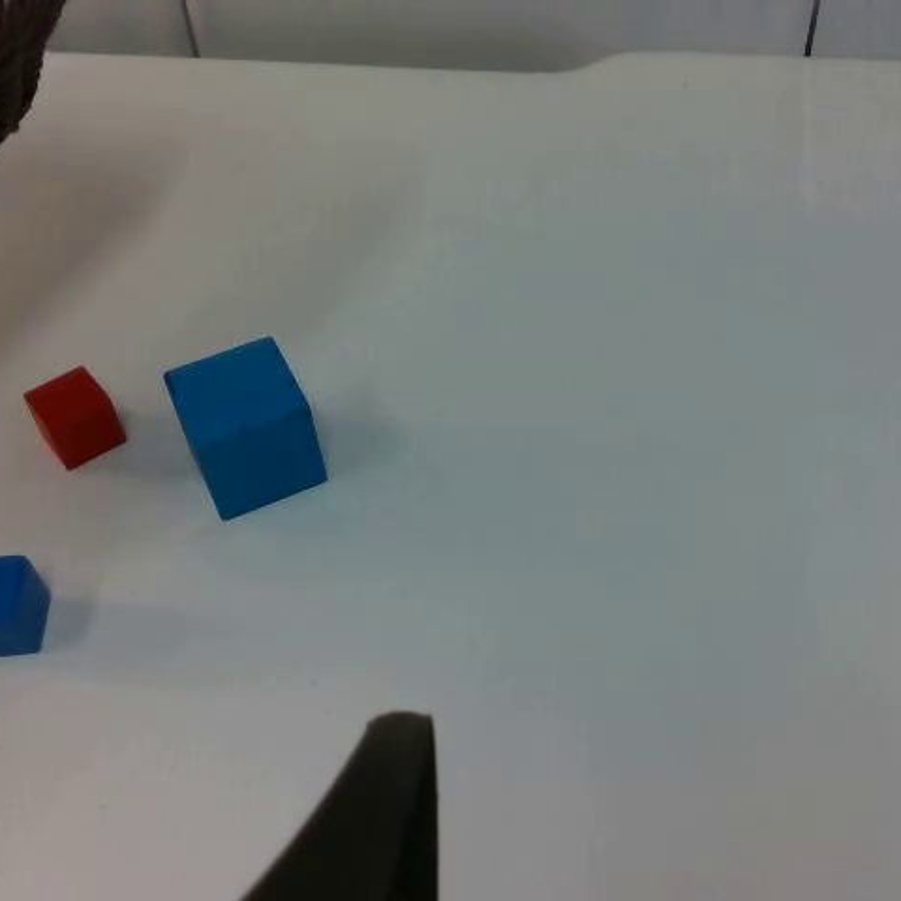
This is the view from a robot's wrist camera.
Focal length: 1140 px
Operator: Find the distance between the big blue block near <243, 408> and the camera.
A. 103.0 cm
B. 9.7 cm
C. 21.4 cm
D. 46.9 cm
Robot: D
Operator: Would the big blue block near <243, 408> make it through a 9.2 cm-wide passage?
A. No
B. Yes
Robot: B
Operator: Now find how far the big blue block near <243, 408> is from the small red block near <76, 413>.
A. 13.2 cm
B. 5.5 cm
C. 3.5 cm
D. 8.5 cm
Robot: D
